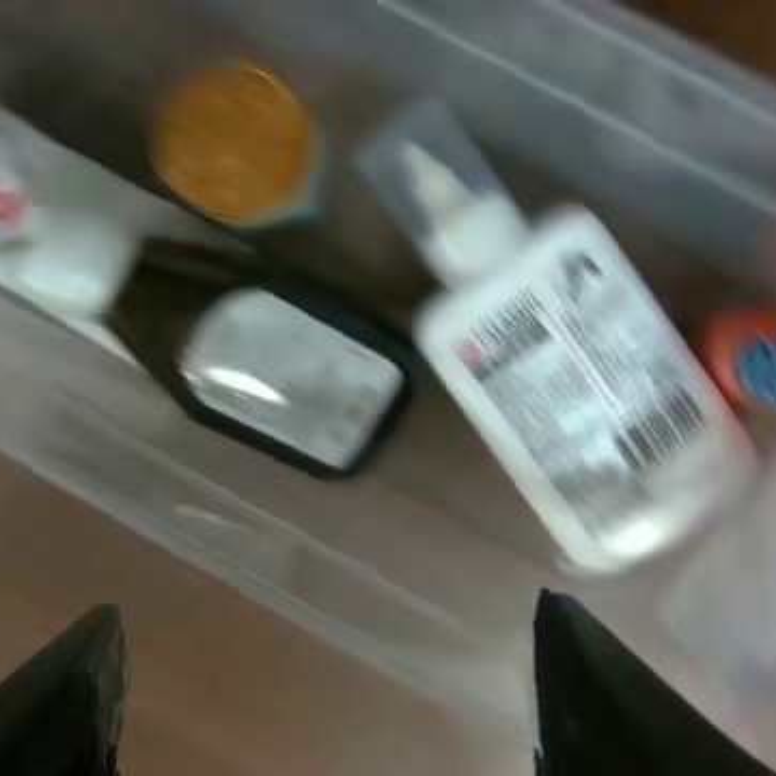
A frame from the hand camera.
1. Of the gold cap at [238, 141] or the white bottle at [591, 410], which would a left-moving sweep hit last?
The gold cap.
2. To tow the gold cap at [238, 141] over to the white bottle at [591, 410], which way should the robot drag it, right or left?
Right.
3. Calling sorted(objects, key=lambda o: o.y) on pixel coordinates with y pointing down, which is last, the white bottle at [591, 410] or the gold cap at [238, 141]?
The white bottle.
